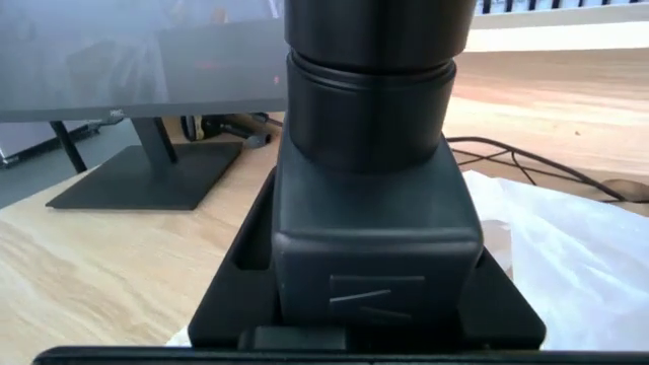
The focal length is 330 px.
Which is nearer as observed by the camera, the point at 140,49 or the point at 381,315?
the point at 381,315

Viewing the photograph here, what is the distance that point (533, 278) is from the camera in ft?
0.716

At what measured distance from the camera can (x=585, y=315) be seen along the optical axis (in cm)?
19.9

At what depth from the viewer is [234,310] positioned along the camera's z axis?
0.226 ft

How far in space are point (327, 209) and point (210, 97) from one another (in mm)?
382

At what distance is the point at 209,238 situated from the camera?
369 millimetres

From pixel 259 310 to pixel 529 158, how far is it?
0.433m

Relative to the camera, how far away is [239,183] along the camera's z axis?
1.556 feet

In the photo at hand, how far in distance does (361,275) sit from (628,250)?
21.9 centimetres

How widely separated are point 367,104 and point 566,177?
0.434m

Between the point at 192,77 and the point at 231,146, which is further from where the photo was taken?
the point at 231,146

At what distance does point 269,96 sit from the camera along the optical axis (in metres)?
0.387

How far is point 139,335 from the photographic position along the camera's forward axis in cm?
26.4

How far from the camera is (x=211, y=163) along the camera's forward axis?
50.5 centimetres

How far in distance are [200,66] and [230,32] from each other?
0.055 metres

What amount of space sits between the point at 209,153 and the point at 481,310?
0.519m

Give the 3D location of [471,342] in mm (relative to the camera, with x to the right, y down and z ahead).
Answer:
(29, 32, 65)

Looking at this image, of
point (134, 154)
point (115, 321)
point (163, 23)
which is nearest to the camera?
point (115, 321)

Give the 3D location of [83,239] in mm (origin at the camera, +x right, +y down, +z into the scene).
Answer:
(-280, 70, 382)

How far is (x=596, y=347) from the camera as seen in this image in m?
0.196

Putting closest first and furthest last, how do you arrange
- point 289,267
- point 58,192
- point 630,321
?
point 289,267 < point 630,321 < point 58,192

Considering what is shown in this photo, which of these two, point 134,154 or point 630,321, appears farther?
point 134,154

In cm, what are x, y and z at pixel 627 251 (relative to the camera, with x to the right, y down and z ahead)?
(17.9, 4.3, 19.5)
